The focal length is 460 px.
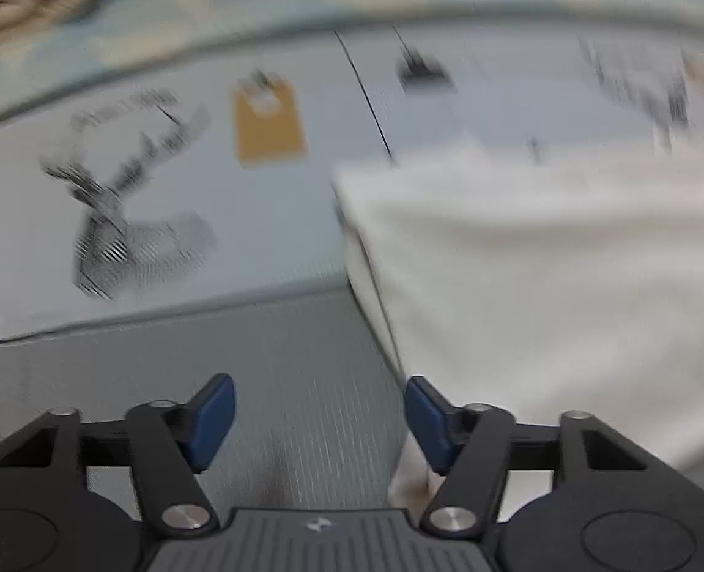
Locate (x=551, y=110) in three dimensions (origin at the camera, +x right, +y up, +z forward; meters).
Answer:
(0.203, 0.174, 0.403)

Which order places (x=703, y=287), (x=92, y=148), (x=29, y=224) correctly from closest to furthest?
(x=703, y=287) → (x=29, y=224) → (x=92, y=148)

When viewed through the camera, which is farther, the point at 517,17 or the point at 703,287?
the point at 517,17

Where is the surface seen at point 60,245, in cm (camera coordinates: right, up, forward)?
(-24.8, 3.4, 33.2)

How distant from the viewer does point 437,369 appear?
10.52 inches

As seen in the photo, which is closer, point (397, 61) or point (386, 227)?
point (386, 227)

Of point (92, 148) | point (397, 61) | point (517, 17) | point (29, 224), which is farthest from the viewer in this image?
point (517, 17)

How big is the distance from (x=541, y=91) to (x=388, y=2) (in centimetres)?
22.8

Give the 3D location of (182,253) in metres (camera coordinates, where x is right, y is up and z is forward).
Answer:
(-0.127, 0.024, 0.326)

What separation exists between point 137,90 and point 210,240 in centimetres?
24.6

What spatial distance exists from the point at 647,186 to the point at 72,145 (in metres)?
0.565

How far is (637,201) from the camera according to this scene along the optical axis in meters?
0.337

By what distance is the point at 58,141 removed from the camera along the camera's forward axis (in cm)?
40.0

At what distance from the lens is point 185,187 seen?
35.9cm

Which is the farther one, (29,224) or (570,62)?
(570,62)

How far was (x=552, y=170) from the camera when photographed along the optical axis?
0.352 metres

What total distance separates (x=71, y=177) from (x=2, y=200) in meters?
0.092

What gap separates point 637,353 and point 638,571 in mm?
281

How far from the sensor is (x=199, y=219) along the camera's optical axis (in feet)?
1.121

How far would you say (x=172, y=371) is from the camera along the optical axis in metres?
0.280

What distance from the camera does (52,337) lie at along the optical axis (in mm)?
291

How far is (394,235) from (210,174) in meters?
0.173

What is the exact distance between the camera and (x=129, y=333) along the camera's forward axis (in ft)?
0.963
